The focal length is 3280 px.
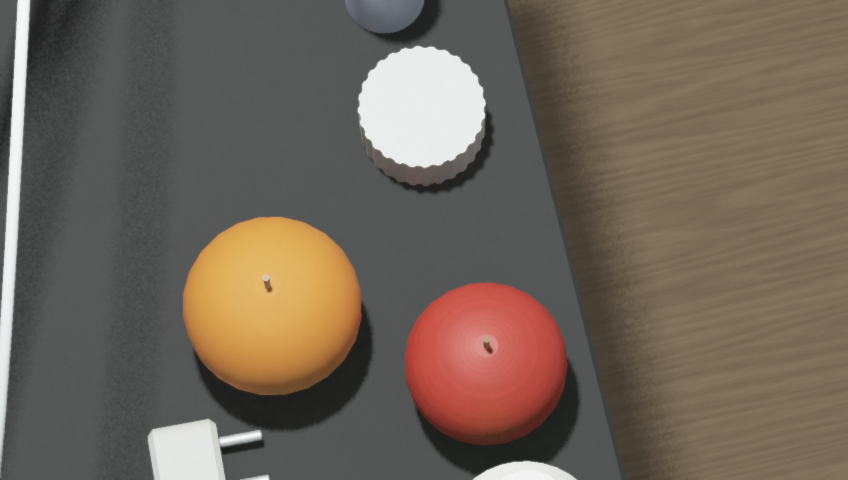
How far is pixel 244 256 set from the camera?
1303mm

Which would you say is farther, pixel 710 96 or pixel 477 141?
pixel 710 96

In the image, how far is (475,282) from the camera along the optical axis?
136.6 cm

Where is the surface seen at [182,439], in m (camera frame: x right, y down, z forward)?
(-0.098, 0.081, 1.335)

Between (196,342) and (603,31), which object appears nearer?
(196,342)

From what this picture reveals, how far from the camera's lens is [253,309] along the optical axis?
1.30 meters

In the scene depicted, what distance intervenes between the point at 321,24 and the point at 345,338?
0.16 m

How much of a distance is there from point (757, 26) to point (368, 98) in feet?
2.71

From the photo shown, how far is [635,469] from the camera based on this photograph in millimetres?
2068

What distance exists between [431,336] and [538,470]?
0.402 feet

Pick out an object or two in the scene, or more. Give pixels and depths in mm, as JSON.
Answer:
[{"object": "cap", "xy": [422, 115], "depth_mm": 1358}]

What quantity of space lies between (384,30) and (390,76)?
0.118 ft

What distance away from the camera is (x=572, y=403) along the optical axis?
4.433 feet

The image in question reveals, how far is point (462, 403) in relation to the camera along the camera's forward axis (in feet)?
4.26

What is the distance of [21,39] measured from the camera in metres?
1.08

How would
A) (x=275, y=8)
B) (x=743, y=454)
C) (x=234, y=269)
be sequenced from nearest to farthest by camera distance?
(x=234, y=269), (x=275, y=8), (x=743, y=454)

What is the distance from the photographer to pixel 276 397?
4.441 ft

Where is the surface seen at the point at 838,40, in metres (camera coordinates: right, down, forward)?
(0.271, -0.130, 2.144)
